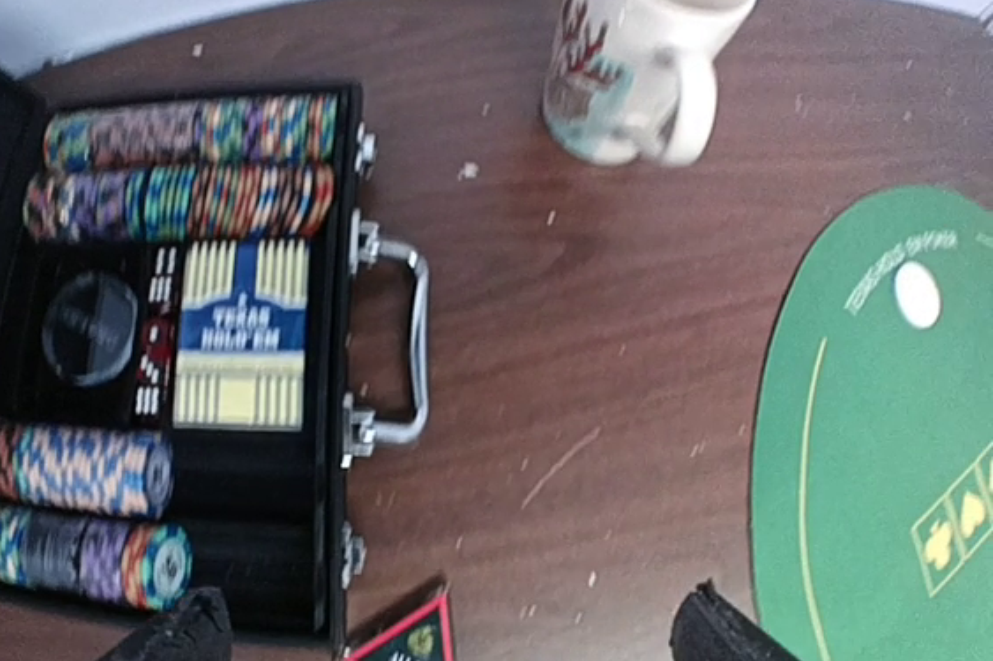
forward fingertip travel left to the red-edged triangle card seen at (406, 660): 9.9 cm
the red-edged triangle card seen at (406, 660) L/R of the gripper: left
